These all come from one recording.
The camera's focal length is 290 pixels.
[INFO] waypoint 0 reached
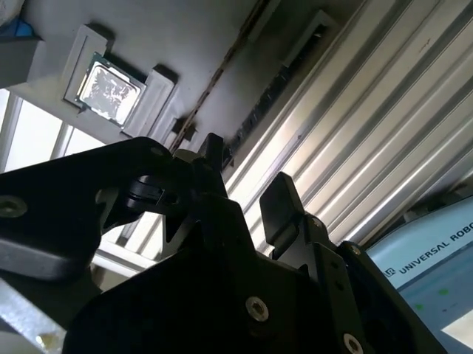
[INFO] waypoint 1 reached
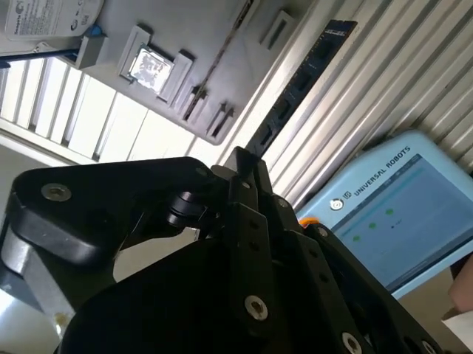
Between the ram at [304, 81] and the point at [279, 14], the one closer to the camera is the ram at [304, 81].
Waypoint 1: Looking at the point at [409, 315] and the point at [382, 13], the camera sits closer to the point at [409, 315].
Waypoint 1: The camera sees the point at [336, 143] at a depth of 358 mm.
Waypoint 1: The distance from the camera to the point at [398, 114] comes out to 339 mm.
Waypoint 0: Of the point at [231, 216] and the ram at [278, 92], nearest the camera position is the point at [231, 216].
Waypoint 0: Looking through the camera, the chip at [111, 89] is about 193 mm away.
